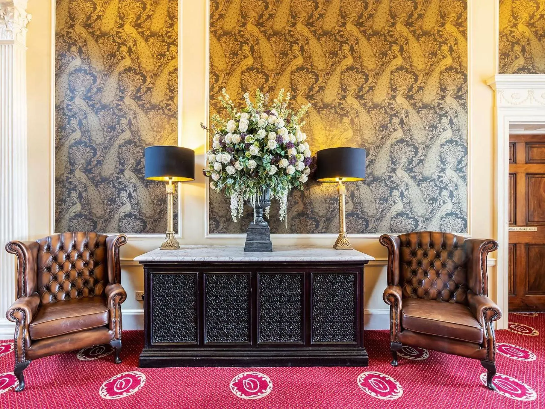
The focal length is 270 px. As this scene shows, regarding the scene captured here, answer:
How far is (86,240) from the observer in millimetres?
2711

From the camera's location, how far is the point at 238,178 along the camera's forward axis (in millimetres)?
2516

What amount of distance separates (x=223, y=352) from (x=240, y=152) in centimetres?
177

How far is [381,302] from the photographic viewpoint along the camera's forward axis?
10.4 ft

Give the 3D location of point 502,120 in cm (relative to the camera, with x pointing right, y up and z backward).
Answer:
(258, 94, -317)

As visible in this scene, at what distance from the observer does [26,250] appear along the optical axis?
232cm

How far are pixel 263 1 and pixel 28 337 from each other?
3.93 m

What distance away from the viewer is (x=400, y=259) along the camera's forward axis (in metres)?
2.87

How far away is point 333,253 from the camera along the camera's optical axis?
2.56 meters

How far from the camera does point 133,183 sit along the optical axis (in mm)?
3024

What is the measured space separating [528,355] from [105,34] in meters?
5.43

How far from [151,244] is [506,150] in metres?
4.15

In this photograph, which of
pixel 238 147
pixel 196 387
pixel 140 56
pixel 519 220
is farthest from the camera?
pixel 519 220

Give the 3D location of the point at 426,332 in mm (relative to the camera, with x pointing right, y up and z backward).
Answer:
(1259, -1048, -2283)

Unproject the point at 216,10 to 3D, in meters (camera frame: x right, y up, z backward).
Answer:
(-0.65, 2.21, -3.07)

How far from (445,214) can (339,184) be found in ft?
4.41

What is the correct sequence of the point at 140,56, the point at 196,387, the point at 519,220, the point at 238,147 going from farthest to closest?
the point at 519,220 → the point at 140,56 → the point at 238,147 → the point at 196,387

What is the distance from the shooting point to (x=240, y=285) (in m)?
2.40

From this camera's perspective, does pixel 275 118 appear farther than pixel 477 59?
No

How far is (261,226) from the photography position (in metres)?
2.65

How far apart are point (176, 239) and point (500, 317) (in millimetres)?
2937

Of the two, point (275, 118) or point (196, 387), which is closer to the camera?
point (196, 387)
